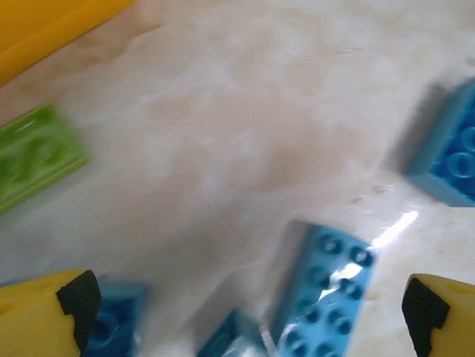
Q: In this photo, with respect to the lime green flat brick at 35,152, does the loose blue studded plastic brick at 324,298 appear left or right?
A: right
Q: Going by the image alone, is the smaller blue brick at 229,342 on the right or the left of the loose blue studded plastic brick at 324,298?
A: left
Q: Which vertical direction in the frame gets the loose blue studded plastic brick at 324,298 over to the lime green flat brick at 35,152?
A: up
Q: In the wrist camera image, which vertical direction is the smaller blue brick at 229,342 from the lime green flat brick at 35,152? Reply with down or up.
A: down
